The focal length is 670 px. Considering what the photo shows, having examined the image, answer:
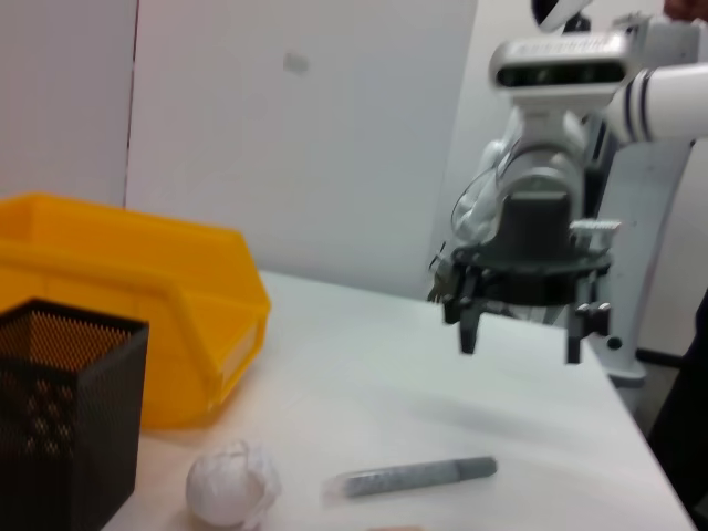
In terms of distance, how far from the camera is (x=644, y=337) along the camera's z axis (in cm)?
259.4

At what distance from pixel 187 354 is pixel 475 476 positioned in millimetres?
214

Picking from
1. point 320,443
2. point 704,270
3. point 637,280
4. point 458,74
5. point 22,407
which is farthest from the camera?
point 704,270

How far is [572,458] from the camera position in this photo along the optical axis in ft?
1.719

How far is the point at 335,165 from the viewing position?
85.3 centimetres

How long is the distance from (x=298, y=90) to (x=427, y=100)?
159mm

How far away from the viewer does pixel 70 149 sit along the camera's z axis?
73.0 cm

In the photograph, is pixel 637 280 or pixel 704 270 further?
pixel 704 270

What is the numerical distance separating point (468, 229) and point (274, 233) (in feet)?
4.005

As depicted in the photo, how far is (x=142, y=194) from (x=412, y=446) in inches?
21.66

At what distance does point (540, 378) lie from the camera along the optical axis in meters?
0.665

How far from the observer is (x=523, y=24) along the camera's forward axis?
2.507 meters

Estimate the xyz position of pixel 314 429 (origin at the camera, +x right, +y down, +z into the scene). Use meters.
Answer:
(-0.024, 0.121, 0.505)

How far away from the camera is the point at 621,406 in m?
0.633

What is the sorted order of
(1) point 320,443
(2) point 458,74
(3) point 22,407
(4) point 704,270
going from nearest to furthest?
(3) point 22,407
(1) point 320,443
(2) point 458,74
(4) point 704,270

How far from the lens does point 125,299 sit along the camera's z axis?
0.436m

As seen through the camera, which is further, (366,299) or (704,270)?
(704,270)

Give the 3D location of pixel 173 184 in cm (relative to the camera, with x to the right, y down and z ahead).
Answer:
(-22.6, -11.0, 88.2)

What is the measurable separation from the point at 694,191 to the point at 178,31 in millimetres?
2163

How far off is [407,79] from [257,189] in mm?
235

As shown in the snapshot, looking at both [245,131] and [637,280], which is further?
[637,280]

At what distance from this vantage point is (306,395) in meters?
0.555

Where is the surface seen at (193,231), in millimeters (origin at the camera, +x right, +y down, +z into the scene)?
(-125, -30, 551)
